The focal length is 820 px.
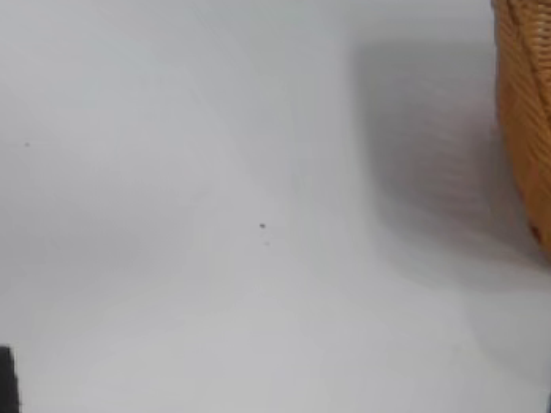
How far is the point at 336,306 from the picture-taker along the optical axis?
16.83 inches

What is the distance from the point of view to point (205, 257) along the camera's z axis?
0.442 metres

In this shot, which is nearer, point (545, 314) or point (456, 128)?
point (545, 314)

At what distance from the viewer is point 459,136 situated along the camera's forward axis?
0.517 metres

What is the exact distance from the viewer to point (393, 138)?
51.2 centimetres

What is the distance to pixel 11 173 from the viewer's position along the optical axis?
18.49 inches

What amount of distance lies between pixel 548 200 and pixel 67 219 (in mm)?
255

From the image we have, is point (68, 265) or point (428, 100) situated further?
point (428, 100)

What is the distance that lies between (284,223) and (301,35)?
16.8 cm

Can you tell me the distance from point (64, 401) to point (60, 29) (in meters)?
0.274

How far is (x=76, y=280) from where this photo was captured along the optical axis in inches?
16.75

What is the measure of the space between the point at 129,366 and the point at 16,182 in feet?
0.449

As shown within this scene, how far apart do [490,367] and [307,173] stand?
15.6cm

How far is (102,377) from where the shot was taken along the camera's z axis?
391mm

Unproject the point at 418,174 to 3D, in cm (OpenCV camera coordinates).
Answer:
(8.7, -1.9, 49.3)

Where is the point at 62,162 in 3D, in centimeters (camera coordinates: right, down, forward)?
(-12.3, -2.6, 47.8)

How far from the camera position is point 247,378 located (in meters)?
0.396

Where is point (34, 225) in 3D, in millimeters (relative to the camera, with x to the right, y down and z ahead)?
(-130, 10, 446)

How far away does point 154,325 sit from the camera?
0.412 meters

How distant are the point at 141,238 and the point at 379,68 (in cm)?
20.9
